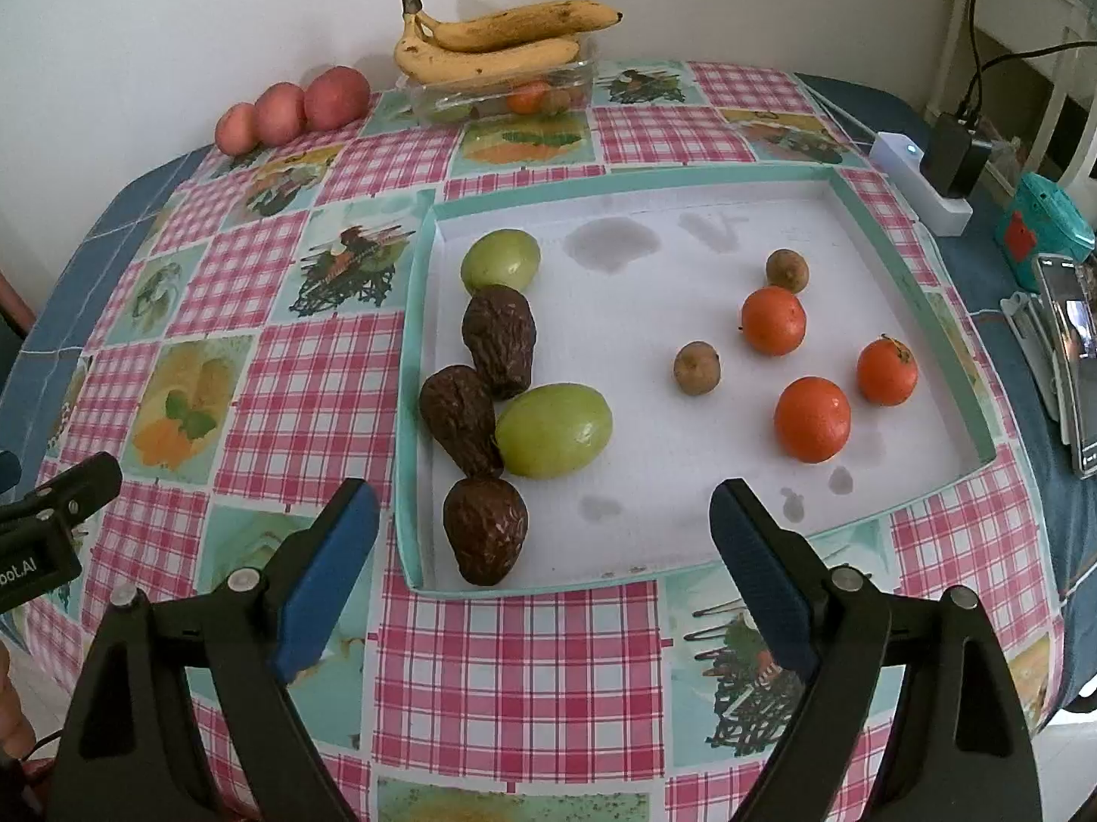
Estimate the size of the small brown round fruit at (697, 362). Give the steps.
Real size: about 2.6 cm
Opposite edges: (697, 341), (697, 395)
Size in pixels = 395 - 341 = 54 px
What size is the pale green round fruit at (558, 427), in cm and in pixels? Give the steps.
Real size: about 4.9 cm
Opposite edges: (498, 447), (610, 411)
Size in pixels = sqrt((610 - 498)^2 + (447 - 411)^2) = 118 px
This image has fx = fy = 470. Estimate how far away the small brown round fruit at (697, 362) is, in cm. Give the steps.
Depth = focal length * real size / size in pixels = 470 * 2.6 / 54 = 22.6 cm
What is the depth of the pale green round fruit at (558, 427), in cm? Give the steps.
Depth = focal length * real size / size in pixels = 470 * 4.9 / 118 = 19.5 cm
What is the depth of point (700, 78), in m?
0.427
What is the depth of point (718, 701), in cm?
14.4
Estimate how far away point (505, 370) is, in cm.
22.0
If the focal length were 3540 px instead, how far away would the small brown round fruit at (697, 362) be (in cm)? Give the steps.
Depth = focal length * real size / size in pixels = 3540 * 2.6 / 54 = 170.4 cm
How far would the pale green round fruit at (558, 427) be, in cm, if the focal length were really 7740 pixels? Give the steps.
Depth = focal length * real size / size in pixels = 7740 * 4.9 / 118 = 321.4 cm
